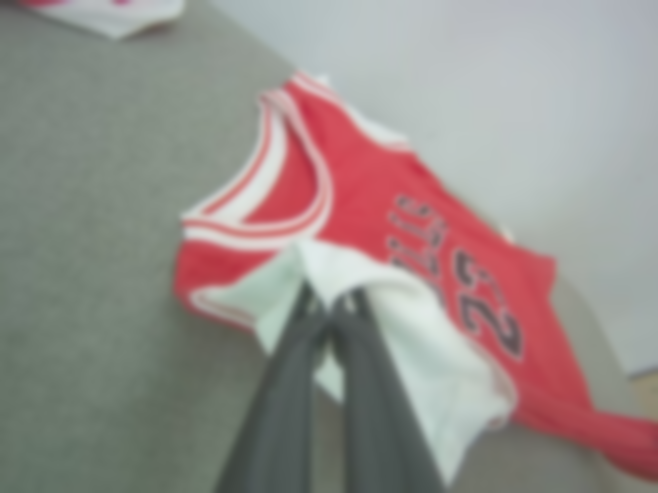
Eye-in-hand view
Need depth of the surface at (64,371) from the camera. 123 millimeters.
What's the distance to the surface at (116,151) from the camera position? 176 millimeters.
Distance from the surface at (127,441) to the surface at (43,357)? 46 millimeters.
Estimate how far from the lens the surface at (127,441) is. 125 millimeters.
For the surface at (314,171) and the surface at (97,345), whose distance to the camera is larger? The surface at (314,171).
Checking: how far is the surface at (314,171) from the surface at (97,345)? 188 millimeters.
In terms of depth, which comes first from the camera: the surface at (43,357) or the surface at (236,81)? The surface at (43,357).
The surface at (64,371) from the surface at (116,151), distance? 114 millimeters.
